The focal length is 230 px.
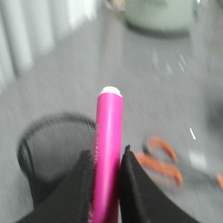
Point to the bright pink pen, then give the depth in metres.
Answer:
[108, 148], 0.115 metres

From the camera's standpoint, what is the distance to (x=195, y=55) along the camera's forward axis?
2.092 ft

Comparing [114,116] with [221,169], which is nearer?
[114,116]

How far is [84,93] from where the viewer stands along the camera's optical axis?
0.470 m

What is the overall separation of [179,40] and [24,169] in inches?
25.21

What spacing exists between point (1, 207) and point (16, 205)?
16 millimetres

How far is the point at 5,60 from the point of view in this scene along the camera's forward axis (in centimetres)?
47.4

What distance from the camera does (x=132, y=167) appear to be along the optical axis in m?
0.094

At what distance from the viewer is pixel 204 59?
0.621 metres

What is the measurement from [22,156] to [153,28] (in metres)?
0.602

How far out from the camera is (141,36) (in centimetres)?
72.2

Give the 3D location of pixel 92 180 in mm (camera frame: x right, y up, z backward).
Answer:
(-8, -29, -97)

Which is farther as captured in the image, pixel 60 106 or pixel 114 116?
pixel 60 106

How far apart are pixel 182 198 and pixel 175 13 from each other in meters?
0.549

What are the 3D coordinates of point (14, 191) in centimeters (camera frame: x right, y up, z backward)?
(-12.1, -10.0, -29.1)

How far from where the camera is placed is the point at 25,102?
17.03 inches

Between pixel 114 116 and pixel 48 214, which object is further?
pixel 114 116

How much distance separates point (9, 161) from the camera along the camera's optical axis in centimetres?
32.6
